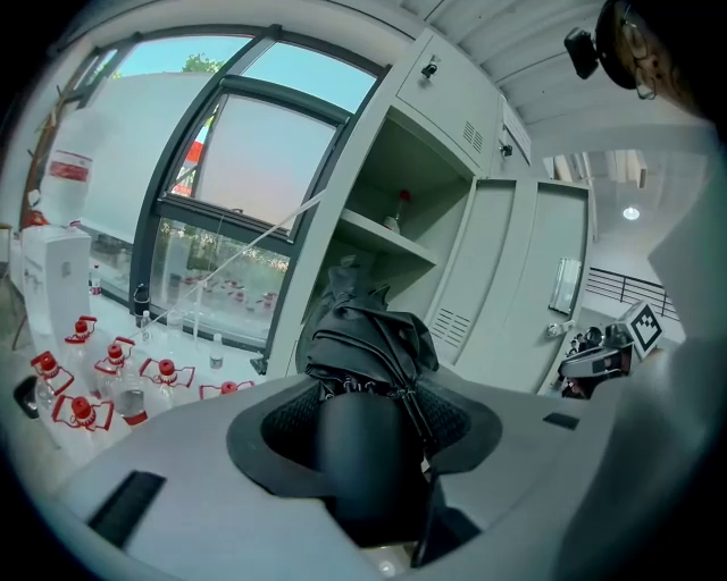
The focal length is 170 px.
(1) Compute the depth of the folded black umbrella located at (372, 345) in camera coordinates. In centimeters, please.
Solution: 10.0 cm
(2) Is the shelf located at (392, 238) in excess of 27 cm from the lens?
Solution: Yes
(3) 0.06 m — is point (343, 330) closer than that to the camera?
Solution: No
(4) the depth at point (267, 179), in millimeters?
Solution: 877 mm
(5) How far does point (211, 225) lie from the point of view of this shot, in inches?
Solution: 28.6 in
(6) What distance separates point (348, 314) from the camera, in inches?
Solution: 4.3 in
